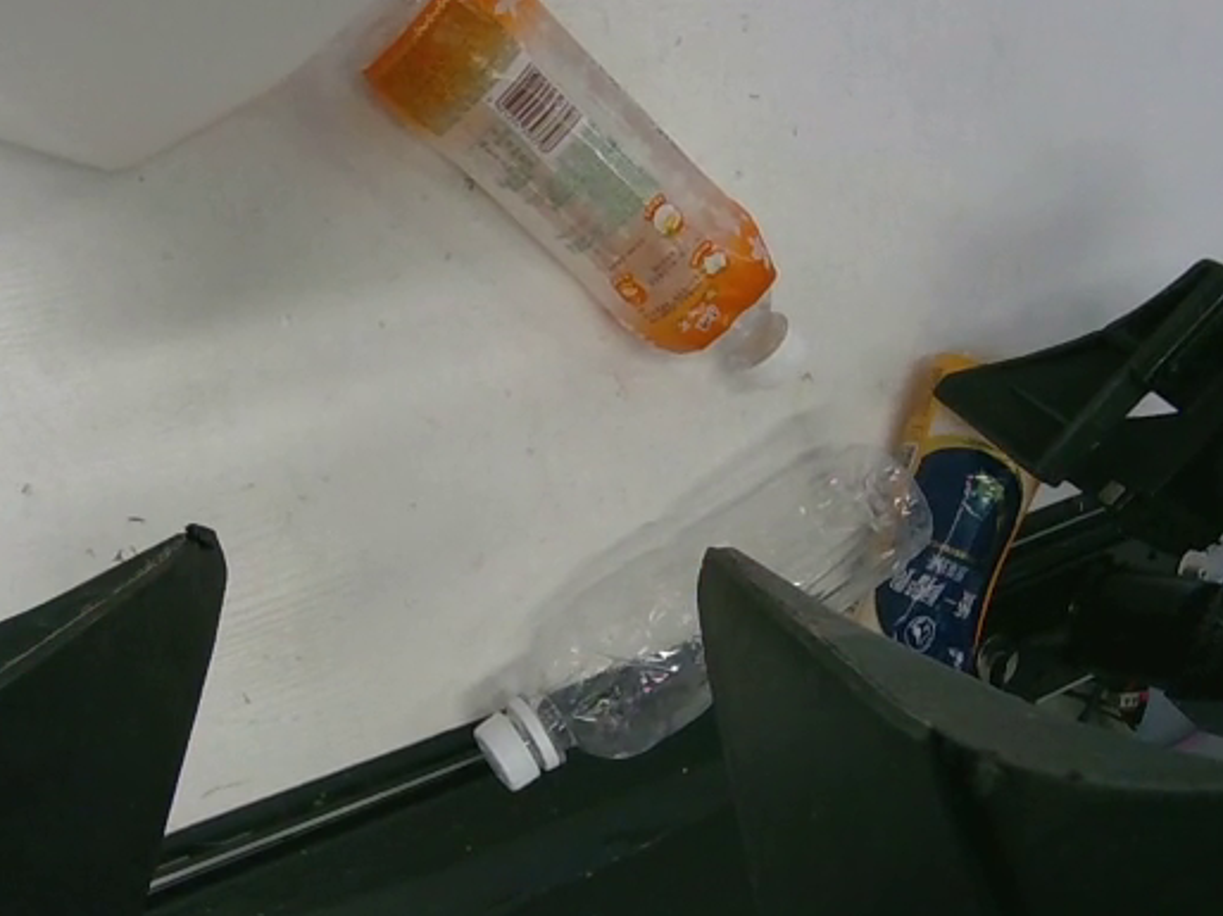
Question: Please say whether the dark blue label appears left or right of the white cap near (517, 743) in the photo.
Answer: right

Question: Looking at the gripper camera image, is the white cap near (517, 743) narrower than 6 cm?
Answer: yes

